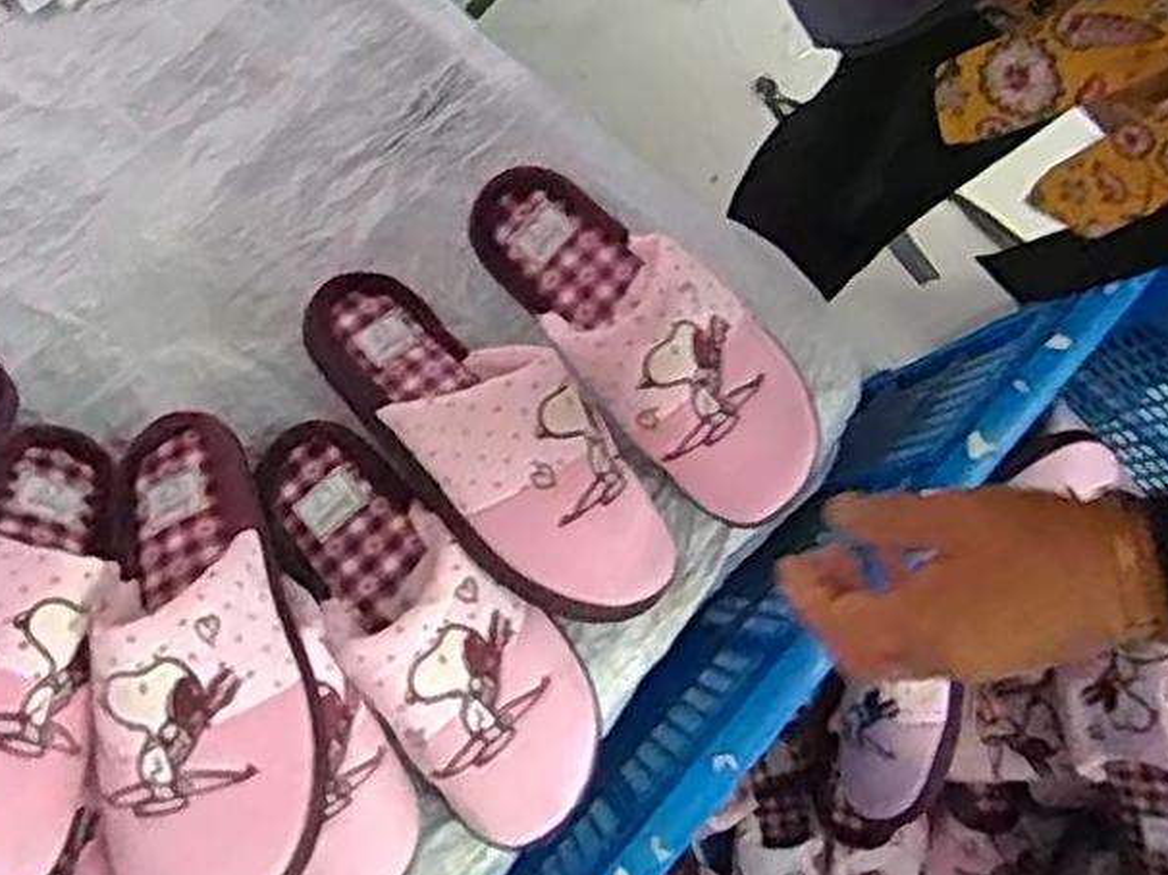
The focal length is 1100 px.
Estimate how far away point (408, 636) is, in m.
0.550
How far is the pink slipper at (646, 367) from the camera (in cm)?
62.5
